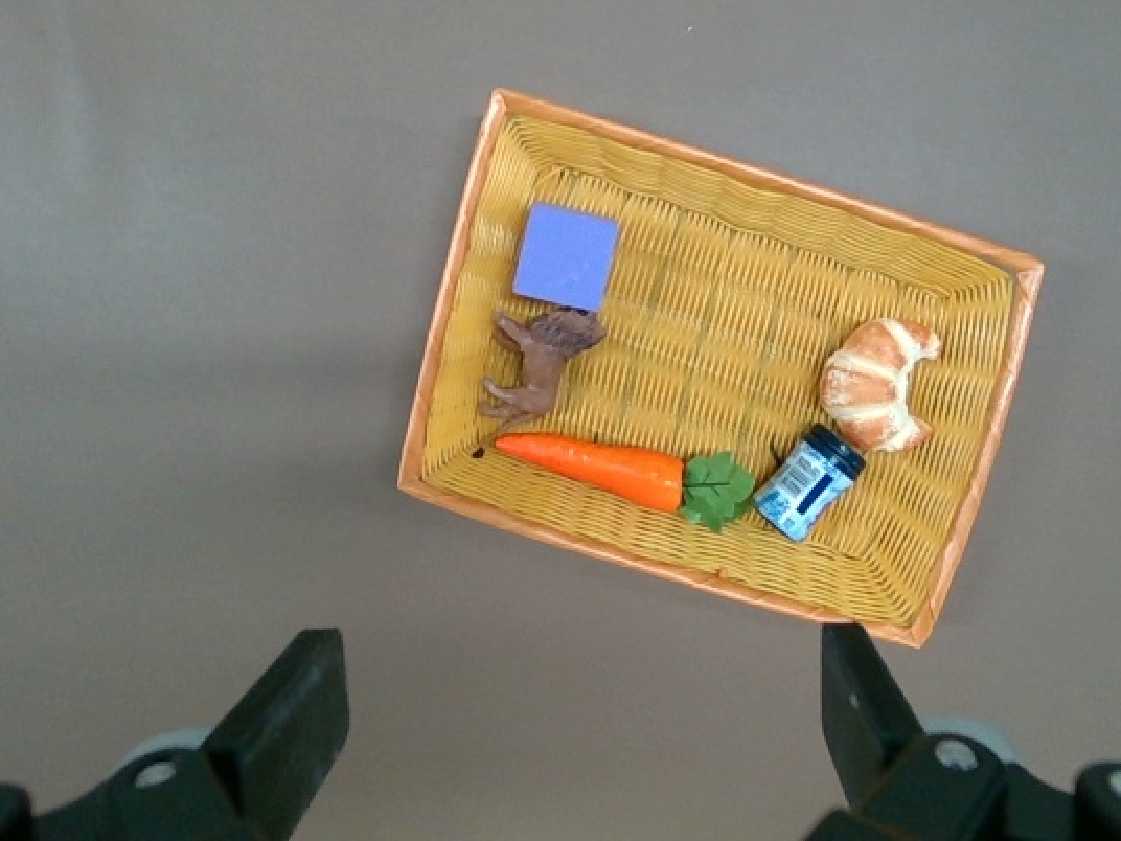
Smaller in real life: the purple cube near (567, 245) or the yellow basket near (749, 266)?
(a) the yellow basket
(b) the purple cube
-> (b)
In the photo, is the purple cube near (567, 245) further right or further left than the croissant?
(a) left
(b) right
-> (a)
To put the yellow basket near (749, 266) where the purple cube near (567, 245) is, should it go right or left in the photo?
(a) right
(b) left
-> (b)
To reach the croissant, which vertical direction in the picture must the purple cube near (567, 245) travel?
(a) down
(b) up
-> (a)
